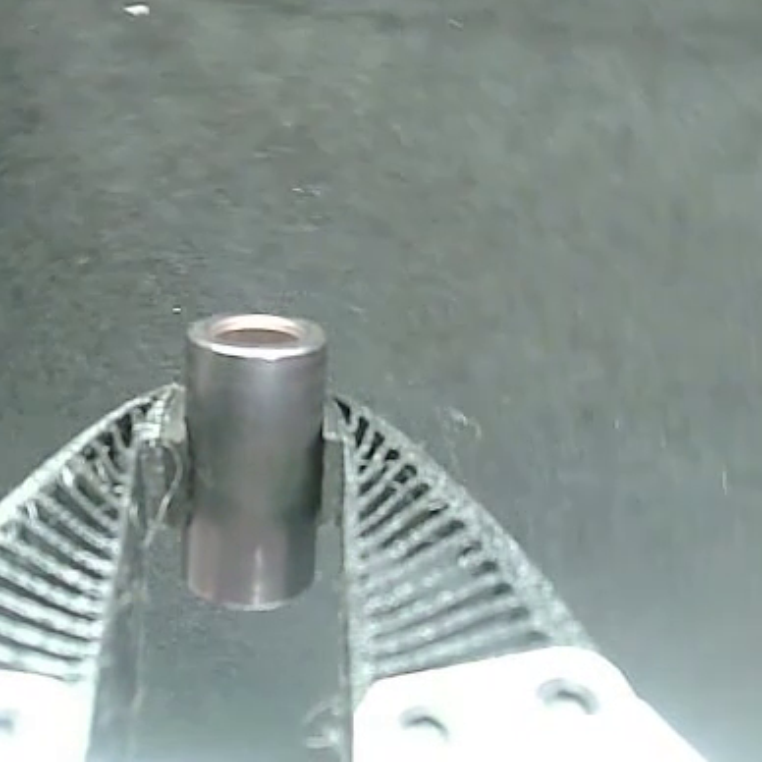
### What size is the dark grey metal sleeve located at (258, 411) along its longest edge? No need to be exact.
4 cm

